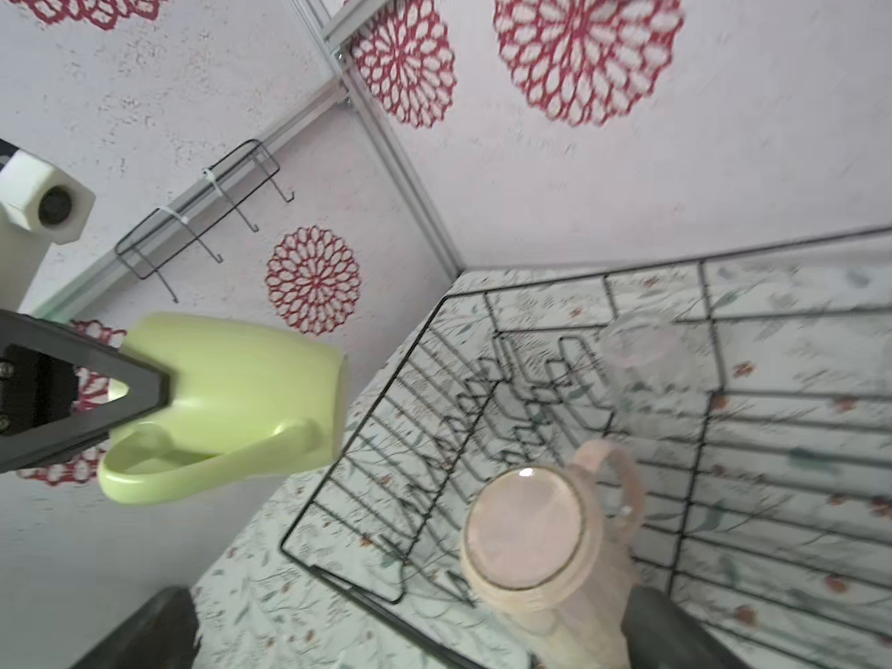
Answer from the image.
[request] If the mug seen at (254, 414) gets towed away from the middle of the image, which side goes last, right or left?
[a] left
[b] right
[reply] [b] right
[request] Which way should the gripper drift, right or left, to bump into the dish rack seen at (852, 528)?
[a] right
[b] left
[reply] [a] right
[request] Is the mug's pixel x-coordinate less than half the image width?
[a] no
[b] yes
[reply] [b] yes
